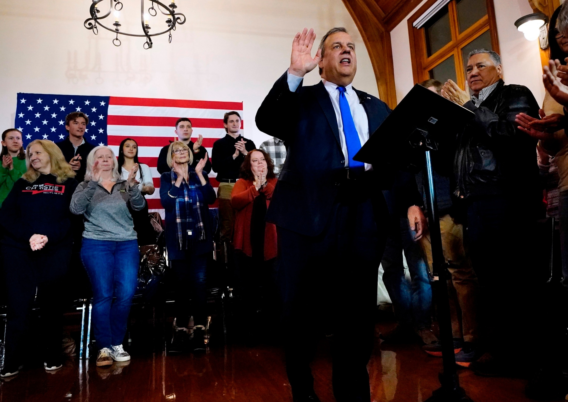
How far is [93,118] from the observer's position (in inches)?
207

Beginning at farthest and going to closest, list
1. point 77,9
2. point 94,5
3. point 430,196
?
1. point 77,9
2. point 94,5
3. point 430,196

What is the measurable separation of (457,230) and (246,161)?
5.95 feet

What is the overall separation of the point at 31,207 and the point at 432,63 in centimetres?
508

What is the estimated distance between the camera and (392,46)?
6555 mm

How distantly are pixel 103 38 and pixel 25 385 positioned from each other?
4555 millimetres

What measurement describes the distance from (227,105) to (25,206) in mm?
3351

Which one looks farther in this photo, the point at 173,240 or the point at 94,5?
the point at 94,5

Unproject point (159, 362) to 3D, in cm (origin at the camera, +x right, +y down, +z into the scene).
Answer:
(-80, 104, 275)

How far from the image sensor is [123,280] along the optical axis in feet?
9.68

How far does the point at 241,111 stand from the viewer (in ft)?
19.1

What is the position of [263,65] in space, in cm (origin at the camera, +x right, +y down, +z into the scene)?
(-29, -191, 605)

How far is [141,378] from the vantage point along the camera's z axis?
7.80ft

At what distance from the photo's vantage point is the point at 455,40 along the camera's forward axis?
539 centimetres

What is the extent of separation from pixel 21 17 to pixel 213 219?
3737mm

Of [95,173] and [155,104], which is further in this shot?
[155,104]

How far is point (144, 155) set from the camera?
540 centimetres

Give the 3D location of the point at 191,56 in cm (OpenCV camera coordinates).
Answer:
(-126, -196, 580)

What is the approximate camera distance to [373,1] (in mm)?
6469

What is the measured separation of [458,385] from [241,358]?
5.22ft

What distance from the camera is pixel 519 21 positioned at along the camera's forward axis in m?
3.99

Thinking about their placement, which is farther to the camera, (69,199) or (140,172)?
(140,172)

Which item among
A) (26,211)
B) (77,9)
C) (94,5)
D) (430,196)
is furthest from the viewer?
(77,9)
